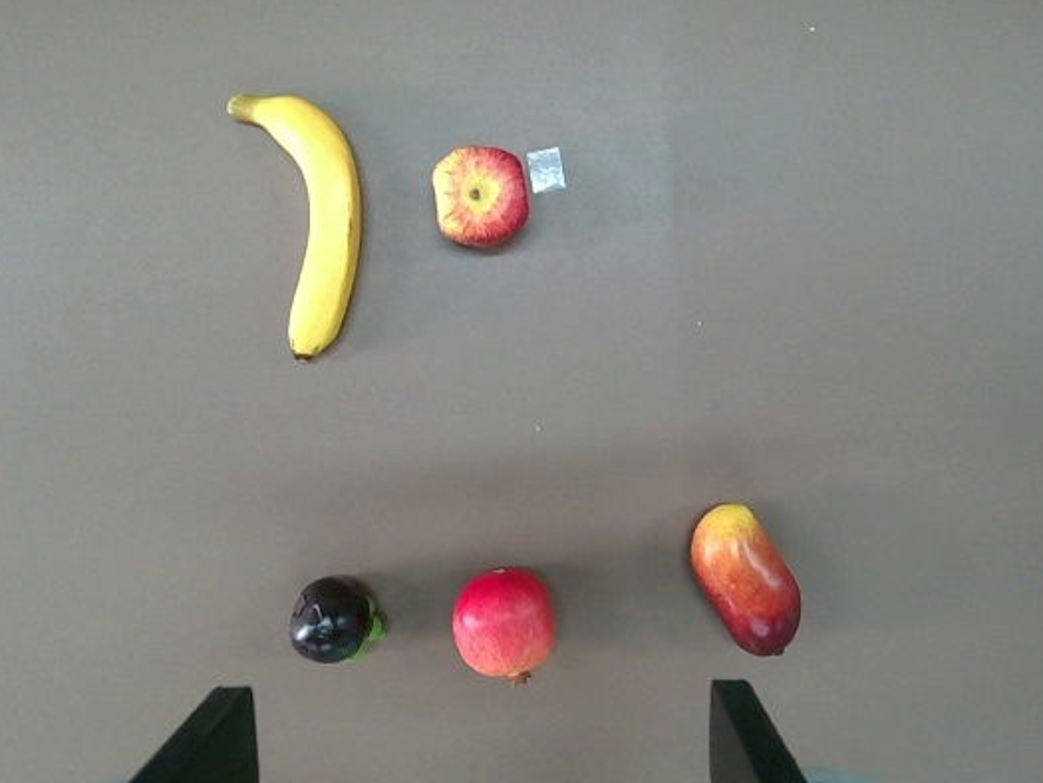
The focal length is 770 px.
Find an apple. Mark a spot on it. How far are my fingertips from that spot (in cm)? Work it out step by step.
Where the fingertips would meet: pixel (488, 701), depth ≈ 16.4 cm
Apple: pixel (479, 181), depth ≈ 51.0 cm
Forward = object depth - fingertip depth = 51.0 - 16.4 = 34.6 cm
Right of the fingertips ≈ -2.7 cm
Down from the fingertips ≈ -21.3 cm
Straight-line distance = √(forward² + right² + down²) = √(34.6² + (-2.7)² + (-21.3)²) = 40.7 cm
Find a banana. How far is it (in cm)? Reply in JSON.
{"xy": [289, 118], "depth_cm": 53.0}
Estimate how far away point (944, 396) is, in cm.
58.9
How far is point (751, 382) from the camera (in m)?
0.587
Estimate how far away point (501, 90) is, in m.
0.552
